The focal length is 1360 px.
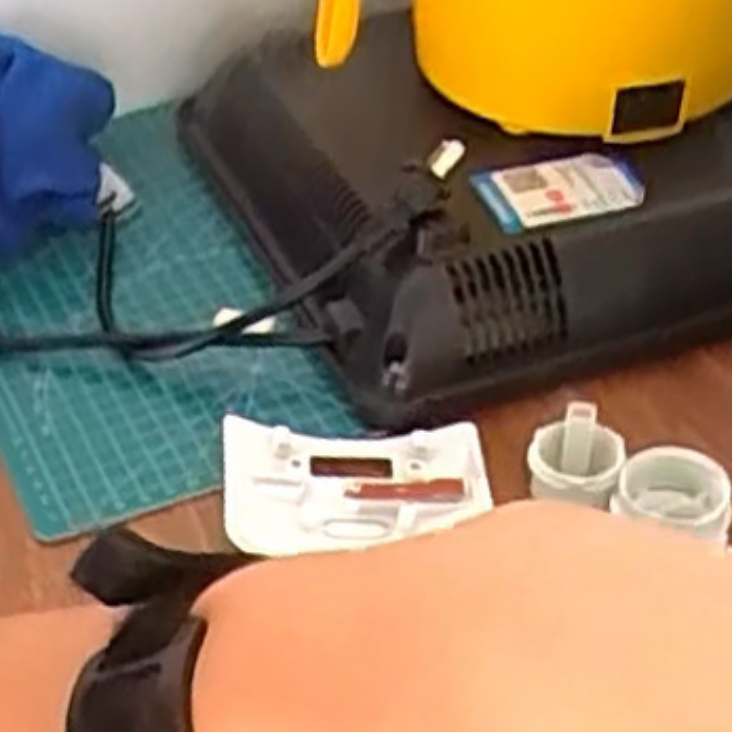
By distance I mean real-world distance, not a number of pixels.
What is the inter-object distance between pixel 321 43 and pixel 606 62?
14.2 cm

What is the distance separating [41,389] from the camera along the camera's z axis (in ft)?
1.926

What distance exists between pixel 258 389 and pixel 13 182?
17.5 cm

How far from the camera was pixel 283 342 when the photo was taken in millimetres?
585

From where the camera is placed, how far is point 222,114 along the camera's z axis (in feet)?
2.384

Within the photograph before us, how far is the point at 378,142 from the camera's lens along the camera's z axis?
0.597 m

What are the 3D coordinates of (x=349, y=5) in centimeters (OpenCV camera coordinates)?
(-0.9, -17.3, 68.5)

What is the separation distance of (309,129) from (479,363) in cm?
15.6

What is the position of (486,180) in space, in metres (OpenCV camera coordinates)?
(0.050, -0.077, 0.590)

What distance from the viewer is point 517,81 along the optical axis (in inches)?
29.31

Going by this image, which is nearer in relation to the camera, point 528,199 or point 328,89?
point 528,199

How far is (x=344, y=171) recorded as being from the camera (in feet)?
2.016

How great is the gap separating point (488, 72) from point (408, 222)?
22.0cm

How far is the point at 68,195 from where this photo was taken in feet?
2.223

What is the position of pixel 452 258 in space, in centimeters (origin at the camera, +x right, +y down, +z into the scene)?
(3.4, -4.2, 55.9)

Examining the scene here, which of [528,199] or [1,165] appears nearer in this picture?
[528,199]

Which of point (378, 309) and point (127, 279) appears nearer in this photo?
point (378, 309)

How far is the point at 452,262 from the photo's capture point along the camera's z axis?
22.04 inches

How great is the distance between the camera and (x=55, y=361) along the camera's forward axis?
1.935 feet

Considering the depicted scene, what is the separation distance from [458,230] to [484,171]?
0.184 feet

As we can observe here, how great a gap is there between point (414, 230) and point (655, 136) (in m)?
0.121
